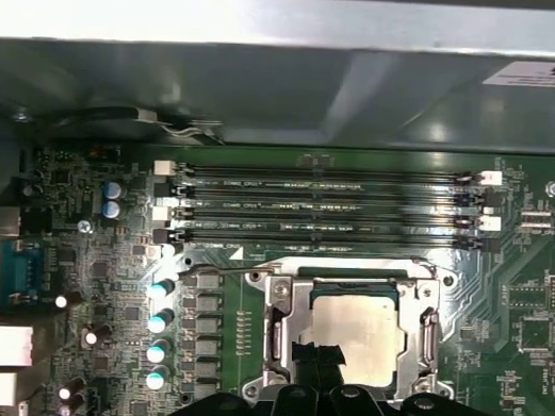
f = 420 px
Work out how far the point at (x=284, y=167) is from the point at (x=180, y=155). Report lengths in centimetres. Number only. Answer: 5.2
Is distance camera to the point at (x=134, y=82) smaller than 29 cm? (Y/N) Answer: Y
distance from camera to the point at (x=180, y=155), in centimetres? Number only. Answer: 20.8
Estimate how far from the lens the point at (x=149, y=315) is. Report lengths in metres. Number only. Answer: 0.208
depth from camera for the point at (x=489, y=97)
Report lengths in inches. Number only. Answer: 4.6
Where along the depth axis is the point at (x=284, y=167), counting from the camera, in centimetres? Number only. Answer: 20.7
